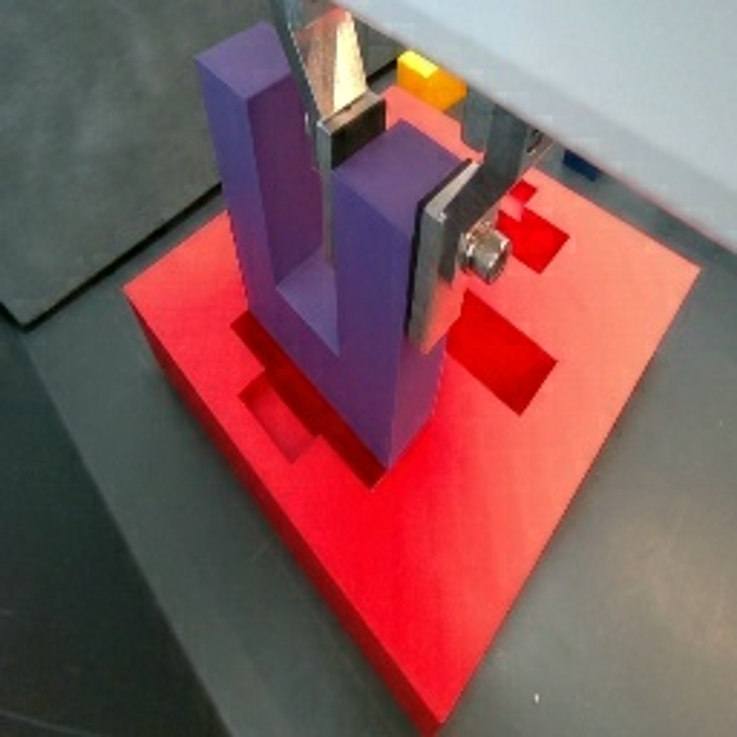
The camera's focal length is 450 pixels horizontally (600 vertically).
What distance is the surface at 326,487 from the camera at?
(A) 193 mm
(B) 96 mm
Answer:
(A) 193 mm
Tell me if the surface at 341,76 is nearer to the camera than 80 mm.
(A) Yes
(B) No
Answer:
(B) No
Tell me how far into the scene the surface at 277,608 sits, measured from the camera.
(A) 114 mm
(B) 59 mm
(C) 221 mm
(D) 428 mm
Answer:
(C) 221 mm
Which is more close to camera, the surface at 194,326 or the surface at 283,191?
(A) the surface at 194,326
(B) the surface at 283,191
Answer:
(B) the surface at 283,191
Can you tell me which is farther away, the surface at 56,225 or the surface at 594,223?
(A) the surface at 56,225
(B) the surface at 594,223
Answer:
(A) the surface at 56,225
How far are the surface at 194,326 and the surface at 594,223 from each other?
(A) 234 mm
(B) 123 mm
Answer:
(A) 234 mm
